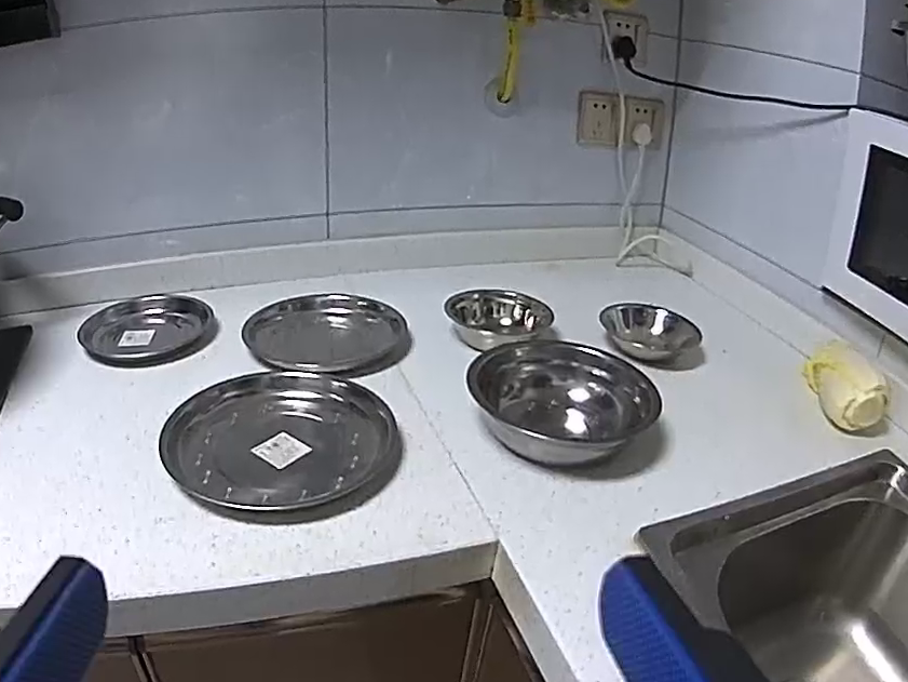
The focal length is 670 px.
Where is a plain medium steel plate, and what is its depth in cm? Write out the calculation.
Pixel: (327, 331)
Edges: (244, 324), (412, 342)
Size in the image = sqrt((412 - 244)^2 + (342 - 324)^2) = 169 px
Actual size ≈ 20.2 cm
Distance from the camera = focal length * actual size / size in the image = 670 * 20.2 / 169 = 80.1 cm
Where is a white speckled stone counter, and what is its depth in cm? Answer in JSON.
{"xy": [106, 469], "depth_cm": 56.9}
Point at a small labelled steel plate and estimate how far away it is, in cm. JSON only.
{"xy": [146, 329], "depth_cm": 81.6}
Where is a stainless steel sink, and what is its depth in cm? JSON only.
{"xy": [894, 610], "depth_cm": 48.2}
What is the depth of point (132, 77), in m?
0.781
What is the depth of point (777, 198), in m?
0.785
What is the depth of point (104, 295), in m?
0.898
